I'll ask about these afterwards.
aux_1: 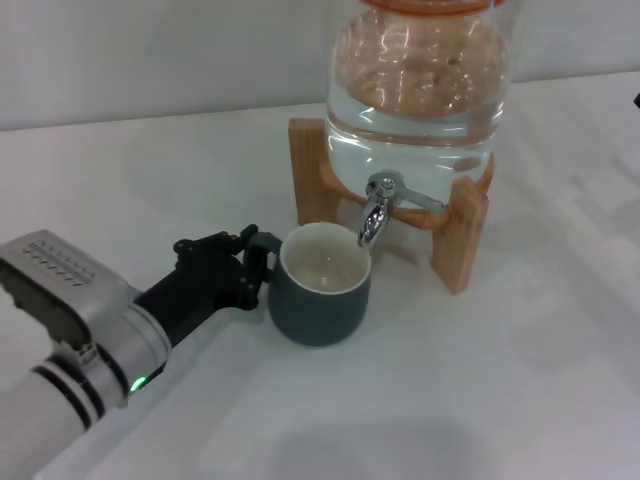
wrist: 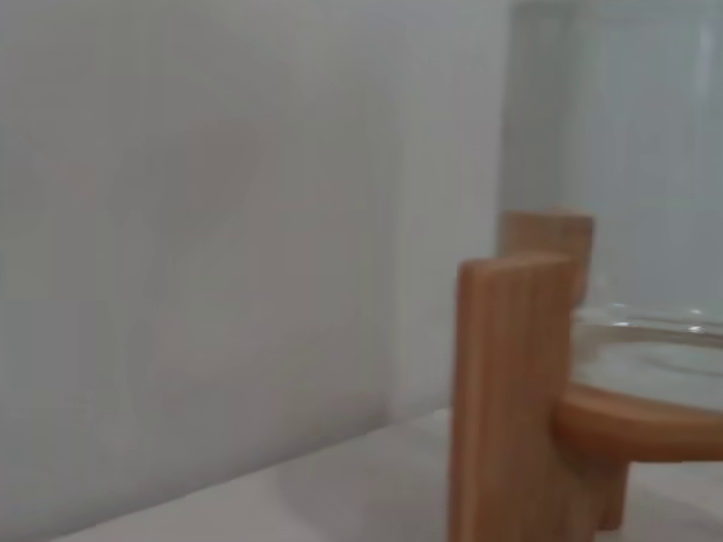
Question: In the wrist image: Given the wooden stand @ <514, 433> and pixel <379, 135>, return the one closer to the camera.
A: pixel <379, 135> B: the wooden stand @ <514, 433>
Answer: B

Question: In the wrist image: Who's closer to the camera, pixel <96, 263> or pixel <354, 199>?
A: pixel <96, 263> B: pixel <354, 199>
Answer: A

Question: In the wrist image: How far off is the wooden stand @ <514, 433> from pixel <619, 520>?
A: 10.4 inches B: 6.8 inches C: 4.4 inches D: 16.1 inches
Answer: B

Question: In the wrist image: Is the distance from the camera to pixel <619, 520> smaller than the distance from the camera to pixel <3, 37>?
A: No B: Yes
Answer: A

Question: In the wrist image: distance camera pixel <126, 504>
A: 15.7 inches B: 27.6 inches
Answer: A

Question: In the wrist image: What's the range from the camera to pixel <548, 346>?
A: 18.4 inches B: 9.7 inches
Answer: B

